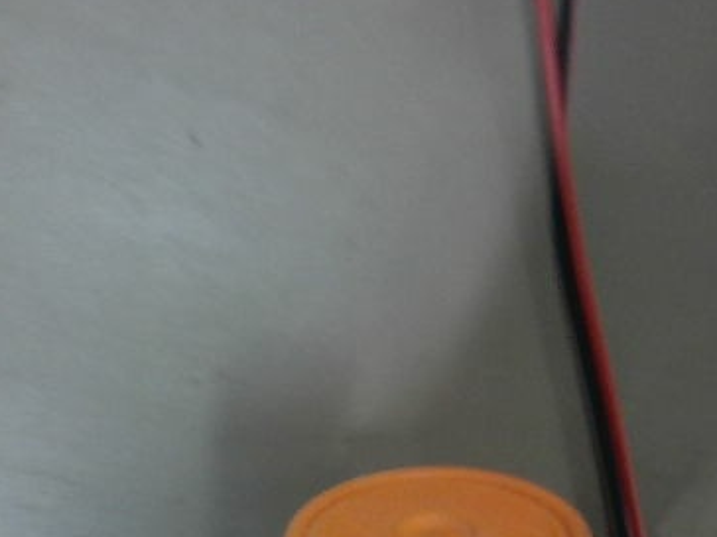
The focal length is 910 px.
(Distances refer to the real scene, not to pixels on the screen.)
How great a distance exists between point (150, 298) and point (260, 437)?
0.037 meters

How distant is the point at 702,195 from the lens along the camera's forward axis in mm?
183

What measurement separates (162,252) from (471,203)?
0.062 meters

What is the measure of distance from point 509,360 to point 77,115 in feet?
0.322

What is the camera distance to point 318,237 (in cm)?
18.2

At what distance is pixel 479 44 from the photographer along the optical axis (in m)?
0.177

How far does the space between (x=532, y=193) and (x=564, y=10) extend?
0.035 metres

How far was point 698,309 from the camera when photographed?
187 millimetres

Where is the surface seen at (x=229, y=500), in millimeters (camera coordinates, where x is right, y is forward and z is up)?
(-27, 191, -49)

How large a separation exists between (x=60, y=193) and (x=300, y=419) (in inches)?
2.59

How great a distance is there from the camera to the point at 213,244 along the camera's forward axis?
182mm

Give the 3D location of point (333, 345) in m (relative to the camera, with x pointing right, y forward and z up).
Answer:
(-0.005, 0.186, -0.016)

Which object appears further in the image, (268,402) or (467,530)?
(268,402)

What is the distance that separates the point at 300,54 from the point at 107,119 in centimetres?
3.9

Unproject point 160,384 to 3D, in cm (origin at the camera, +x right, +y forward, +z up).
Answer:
(-4.1, 18.6, -2.4)

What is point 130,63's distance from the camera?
17.5 cm

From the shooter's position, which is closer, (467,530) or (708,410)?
(467,530)

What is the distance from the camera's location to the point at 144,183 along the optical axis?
17.9cm

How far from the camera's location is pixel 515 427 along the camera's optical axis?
7.51 inches

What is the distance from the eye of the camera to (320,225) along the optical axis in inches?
7.15
